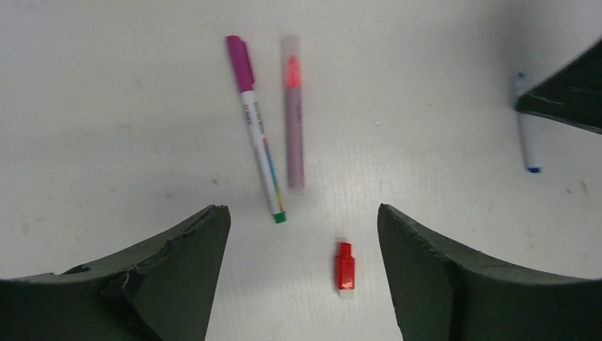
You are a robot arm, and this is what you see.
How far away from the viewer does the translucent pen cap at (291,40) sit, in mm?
The translucent pen cap at (291,40) sits about 237 millimeters away.
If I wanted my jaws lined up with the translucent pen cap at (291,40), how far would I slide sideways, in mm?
My estimate is 10 millimeters left.
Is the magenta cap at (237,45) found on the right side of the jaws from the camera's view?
No
